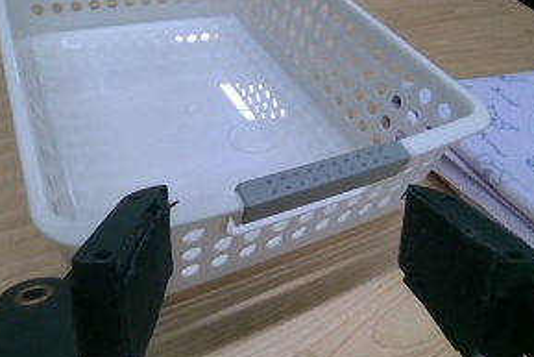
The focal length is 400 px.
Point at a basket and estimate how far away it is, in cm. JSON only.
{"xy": [215, 84], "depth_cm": 32.1}
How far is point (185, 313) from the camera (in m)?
0.196
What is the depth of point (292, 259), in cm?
22.5
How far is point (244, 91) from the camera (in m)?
0.320
